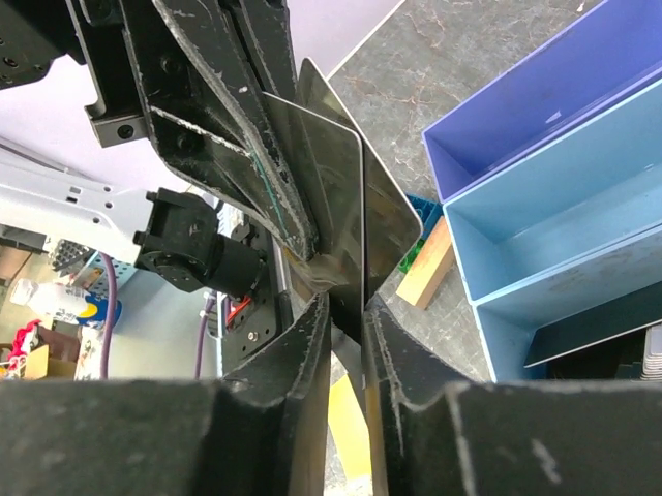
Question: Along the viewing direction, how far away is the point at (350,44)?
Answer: Approx. 66.1 cm.

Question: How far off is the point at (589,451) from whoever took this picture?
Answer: Approx. 3.0 cm.

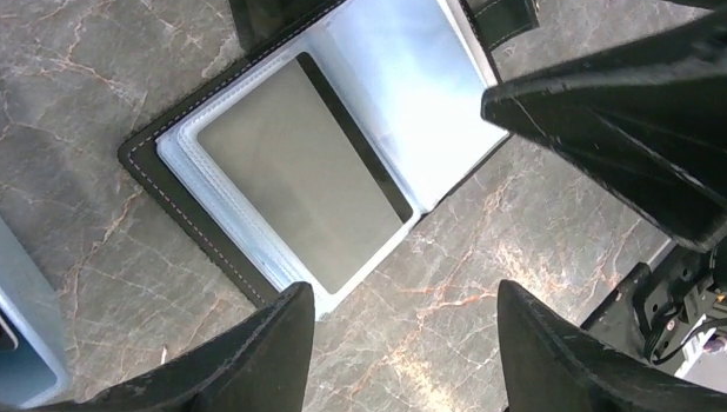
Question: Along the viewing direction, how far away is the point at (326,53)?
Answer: Approx. 20.4 cm.

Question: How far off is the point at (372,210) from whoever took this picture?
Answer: Approx. 22.3 cm.

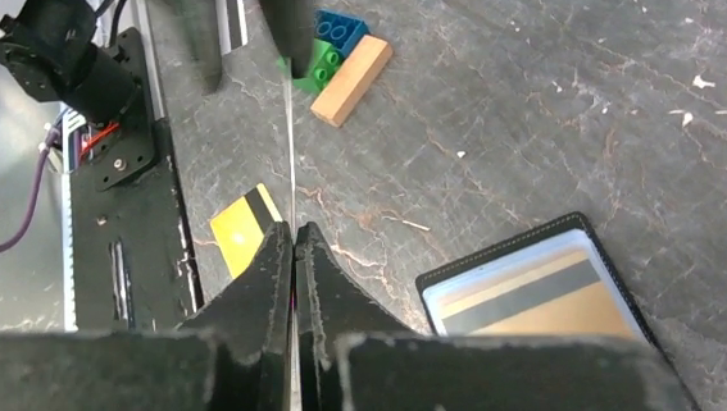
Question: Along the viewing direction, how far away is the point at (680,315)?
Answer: Approx. 29.8 cm.

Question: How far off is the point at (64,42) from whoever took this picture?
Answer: Approx. 42.6 cm.

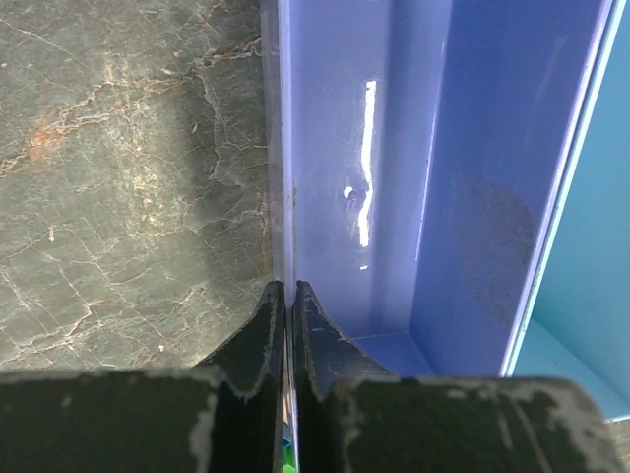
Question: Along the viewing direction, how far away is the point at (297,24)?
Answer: Approx. 14.8 cm.

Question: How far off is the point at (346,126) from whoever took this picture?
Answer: Approx. 17.0 cm.

